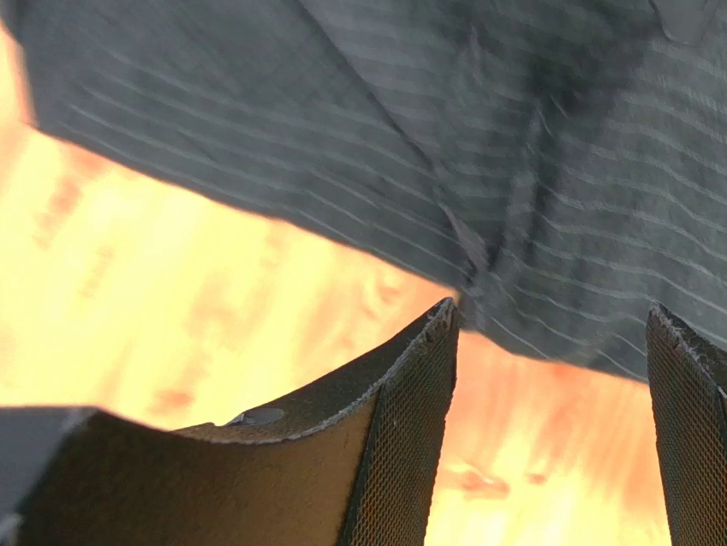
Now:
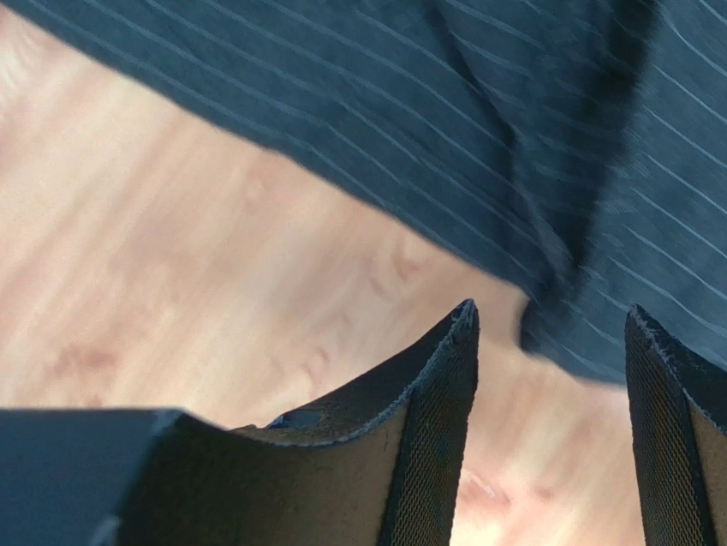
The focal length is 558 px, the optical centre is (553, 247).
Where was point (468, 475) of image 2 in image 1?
[465, 467]
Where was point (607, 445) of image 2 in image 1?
[585, 428]
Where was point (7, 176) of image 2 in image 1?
[112, 272]
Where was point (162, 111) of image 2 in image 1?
[200, 207]
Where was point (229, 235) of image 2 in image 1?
[255, 290]
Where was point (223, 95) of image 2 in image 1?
[237, 186]
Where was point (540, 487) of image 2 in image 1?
[532, 473]
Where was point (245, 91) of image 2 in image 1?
[250, 179]
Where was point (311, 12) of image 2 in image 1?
[286, 112]
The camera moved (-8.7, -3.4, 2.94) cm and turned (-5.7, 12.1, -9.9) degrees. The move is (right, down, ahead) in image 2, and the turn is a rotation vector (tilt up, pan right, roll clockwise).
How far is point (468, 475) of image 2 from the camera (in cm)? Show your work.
Match in image 1: (465, 467)
Lens distortion: small
With the camera's turn undone = (465, 467) rotated by (5.7, -12.1, 9.9) degrees = (310, 388)
Disparity in x = 310 - 468 = -158 px
Pixels from centre = 310 - 553 = -243 px
Depth = (focal length * move right - pixels from centre * move ahead) / disparity = (558 * (-8.7) - (-243) * 2.94) / (-158) = (-4854.6 - (-714.42)) / (-158) = -4140.18 / (-158) = 26.2 cm
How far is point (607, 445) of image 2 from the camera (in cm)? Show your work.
Match in image 1: (585, 428)
Lens distortion: small
With the camera's turn undone = (585, 428) rotated by (5.7, -12.1, 9.9) degrees = (441, 363)
Disparity in x = 441 - 607 = -166 px
Pixels from centre = 441 - 553 = -112 px
Depth = (focal length * move right - pixels from centre * move ahead) / disparity = (558 * (-8.7) - (-112) * 2.94) / (-166) = (-4854.6 - (-329.28)) / (-166) = -4525.32 / (-166) = 27.3 cm
